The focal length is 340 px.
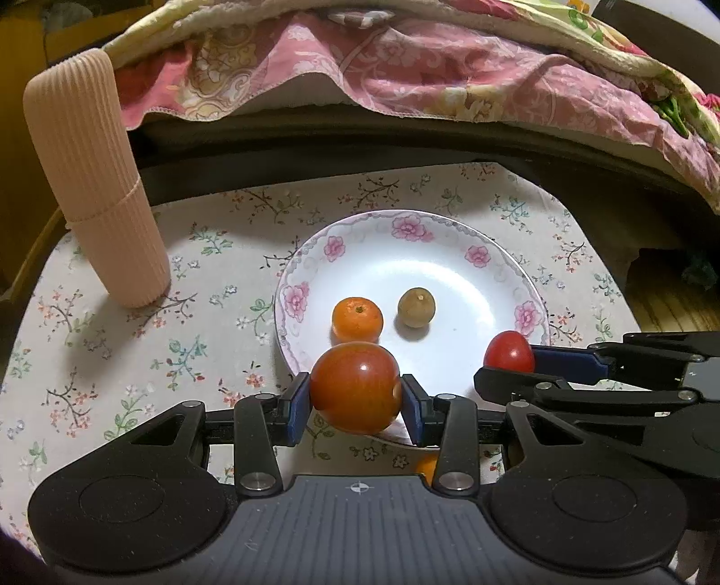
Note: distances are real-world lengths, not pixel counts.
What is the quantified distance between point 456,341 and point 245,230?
0.198m

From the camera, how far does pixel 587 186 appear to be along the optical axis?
36.3 cm

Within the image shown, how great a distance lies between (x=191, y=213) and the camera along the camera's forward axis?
0.924ft

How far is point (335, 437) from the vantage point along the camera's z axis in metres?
0.186

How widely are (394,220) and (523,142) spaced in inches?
8.00

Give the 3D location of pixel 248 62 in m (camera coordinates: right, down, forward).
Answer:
(-0.090, -0.198, 0.213)

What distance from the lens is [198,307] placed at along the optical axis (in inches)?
9.01

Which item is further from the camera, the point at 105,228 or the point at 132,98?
the point at 132,98

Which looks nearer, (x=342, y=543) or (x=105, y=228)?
(x=342, y=543)

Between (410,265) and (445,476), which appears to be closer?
(445,476)

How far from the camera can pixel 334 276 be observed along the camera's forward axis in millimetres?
239

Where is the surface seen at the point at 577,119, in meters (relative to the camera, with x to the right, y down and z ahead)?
(0.251, -0.211, 0.281)

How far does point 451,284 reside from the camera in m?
0.249

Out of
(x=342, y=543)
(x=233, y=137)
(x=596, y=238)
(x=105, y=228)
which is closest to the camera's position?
(x=342, y=543)

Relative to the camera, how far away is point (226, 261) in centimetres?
25.7

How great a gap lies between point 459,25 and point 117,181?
329 mm

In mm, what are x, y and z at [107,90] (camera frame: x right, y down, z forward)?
(-131, -112, 111)

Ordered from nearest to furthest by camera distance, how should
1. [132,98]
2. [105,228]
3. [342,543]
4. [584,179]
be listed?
1. [342,543]
2. [105,228]
3. [132,98]
4. [584,179]

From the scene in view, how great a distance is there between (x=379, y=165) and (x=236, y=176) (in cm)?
13.4

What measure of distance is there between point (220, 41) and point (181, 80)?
0.051m

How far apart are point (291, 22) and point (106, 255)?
226 millimetres

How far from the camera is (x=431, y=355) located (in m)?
0.216

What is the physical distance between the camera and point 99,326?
20.6 centimetres
